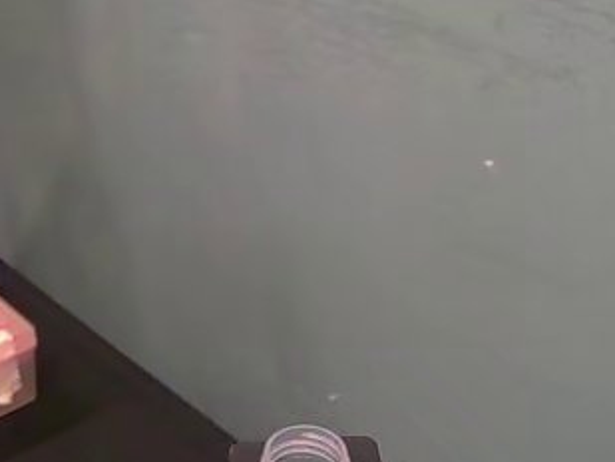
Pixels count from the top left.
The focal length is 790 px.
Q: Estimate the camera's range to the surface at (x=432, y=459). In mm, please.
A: That's 862 mm.
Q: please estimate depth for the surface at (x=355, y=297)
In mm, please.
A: The depth is 858 mm.
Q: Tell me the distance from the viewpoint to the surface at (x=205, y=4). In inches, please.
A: The surface at (x=205, y=4) sits about 34 in away.
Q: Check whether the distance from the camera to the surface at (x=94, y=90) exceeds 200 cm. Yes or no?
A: no
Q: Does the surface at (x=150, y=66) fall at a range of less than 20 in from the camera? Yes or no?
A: no
